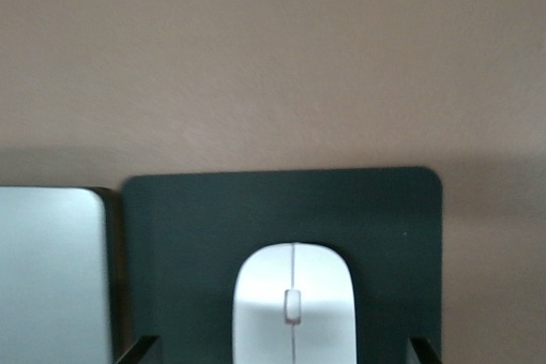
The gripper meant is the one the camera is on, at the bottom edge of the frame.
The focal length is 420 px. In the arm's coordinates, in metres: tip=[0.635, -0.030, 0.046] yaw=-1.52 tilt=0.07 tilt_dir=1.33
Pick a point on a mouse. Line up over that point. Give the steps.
Mouse: pixel (293, 344)
Where the gripper would land: (292, 332)
Offset right in the image ≈ 0.000 m
Offset up in the image ≈ -0.006 m
Image right, in the arm's axes = (cos(yaw), sin(yaw)) = (cos(-1.52), sin(-1.52)) = (0.051, -0.999)
Image up, in the arm's axes = (-sin(yaw), cos(yaw)) = (0.999, 0.051)
Move = offset right × image right + offset up × image up = 0.000 × (0.051, -0.999) + (-0.006) × (0.999, 0.051) = (-0.006, 0.000) m
New position = tip + move = (0.635, -0.030) + (-0.006, 0.000) = (0.629, -0.030) m
Length of the move = √((-0.006)² + 0.000²) = 0.006 m
Lined up before the move (within 0.02 m)? 0.006 < 0.02, so yes
